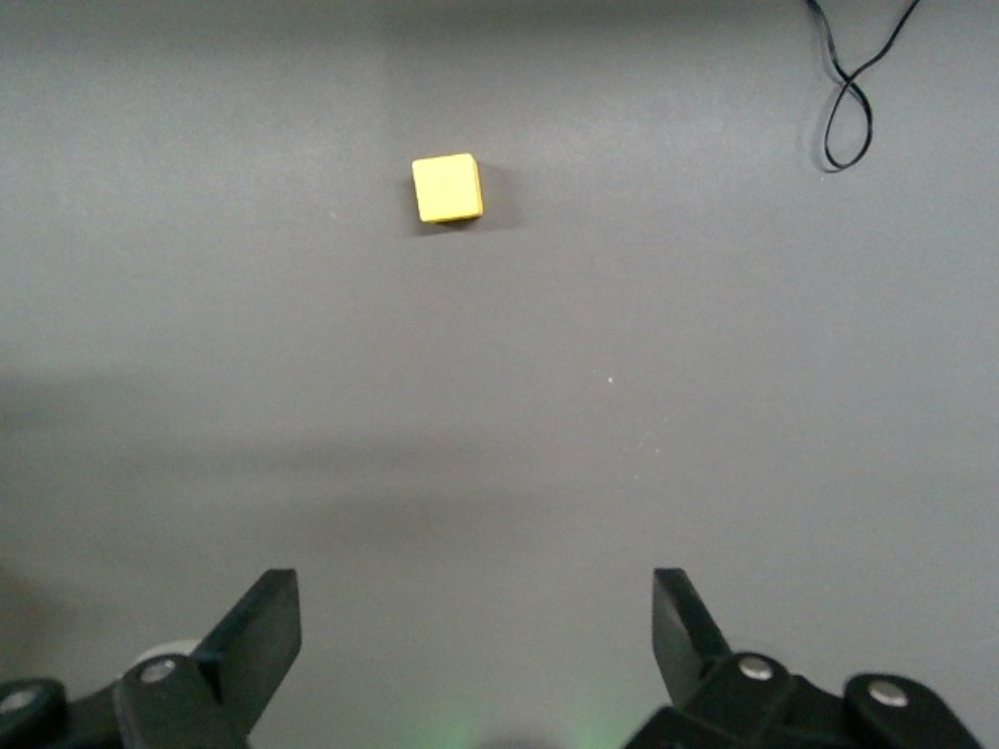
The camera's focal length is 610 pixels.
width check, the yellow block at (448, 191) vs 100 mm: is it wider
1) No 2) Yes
1) No
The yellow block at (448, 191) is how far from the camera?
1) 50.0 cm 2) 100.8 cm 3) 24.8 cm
1) 50.0 cm
